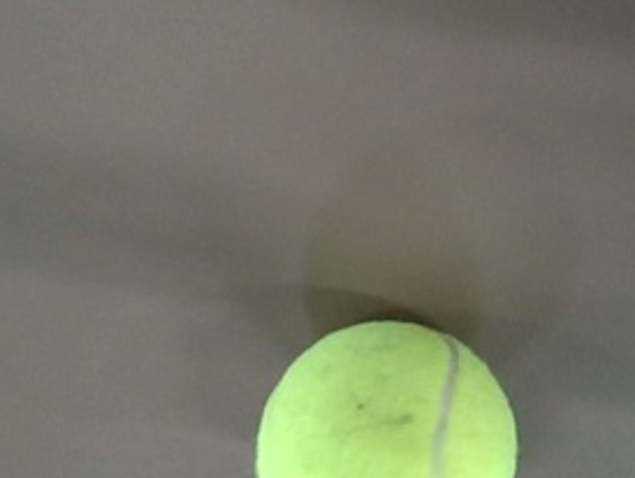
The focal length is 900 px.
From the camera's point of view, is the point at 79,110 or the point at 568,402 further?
the point at 568,402

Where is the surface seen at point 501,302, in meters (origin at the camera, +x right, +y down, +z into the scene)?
(0.050, 0.017, 0.241)

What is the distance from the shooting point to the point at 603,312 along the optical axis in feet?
0.775

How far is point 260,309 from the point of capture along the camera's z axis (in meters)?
0.257

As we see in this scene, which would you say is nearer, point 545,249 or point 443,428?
point 443,428

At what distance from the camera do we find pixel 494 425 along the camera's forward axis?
214mm

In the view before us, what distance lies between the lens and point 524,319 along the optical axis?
9.55 inches

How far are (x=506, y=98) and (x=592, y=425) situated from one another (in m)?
0.114

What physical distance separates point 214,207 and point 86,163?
1.30 inches

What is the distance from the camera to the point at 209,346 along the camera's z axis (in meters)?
0.269

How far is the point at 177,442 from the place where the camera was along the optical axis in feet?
0.977

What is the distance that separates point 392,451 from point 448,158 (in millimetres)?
71

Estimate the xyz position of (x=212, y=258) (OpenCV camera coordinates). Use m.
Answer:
(-0.028, 0.006, 0.248)

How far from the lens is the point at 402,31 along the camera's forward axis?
0.199m

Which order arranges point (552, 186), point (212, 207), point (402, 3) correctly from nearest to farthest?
point (402, 3), point (552, 186), point (212, 207)

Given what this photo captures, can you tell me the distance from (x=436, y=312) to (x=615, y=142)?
0.229ft

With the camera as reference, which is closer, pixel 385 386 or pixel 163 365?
pixel 385 386

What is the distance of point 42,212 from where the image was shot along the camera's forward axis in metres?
0.247

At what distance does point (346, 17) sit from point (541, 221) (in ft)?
0.231

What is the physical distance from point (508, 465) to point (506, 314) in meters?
0.044

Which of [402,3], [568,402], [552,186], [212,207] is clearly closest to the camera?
[402,3]

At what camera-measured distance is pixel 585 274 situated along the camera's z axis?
0.230 m

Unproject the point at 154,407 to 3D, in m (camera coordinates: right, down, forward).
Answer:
(-0.051, 0.053, 0.289)
